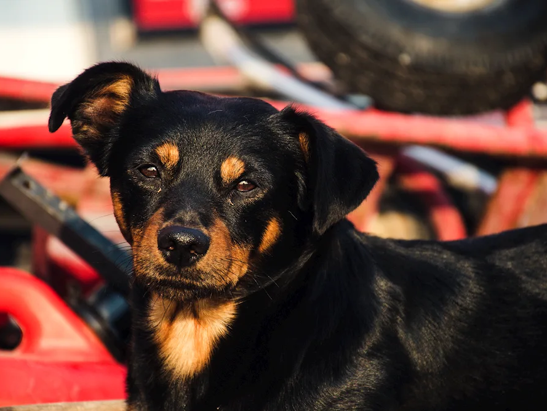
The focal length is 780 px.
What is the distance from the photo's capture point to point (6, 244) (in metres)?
4.76

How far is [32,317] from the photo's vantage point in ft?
9.39

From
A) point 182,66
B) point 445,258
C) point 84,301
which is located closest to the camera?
point 445,258

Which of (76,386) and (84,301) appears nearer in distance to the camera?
(76,386)

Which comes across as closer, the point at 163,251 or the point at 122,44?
the point at 163,251

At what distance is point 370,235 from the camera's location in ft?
8.55

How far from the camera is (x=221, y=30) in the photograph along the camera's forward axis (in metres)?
6.12

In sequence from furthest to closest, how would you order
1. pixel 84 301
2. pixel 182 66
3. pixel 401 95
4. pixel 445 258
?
pixel 182 66 > pixel 401 95 > pixel 84 301 > pixel 445 258

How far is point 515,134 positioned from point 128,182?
240 cm

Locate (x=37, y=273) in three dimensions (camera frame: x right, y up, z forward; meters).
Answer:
(-1.08, -0.31, 3.57)

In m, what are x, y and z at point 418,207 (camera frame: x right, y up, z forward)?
(0.85, -0.01, 4.62)

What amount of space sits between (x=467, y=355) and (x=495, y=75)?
199 centimetres

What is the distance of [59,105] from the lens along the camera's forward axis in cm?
233

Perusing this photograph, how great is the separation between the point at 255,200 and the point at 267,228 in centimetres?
10

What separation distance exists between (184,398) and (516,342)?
103cm

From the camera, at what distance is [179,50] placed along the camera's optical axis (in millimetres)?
15071

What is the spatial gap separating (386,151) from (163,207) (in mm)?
2153

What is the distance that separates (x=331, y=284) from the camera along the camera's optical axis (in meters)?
2.32

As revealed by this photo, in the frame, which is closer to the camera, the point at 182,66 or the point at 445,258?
the point at 445,258

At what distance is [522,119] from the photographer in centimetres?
454

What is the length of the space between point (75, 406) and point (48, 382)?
274mm

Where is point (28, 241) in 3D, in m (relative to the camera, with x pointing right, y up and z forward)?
(-1.52, -0.22, 4.82)

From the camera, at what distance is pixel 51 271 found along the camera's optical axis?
364 centimetres
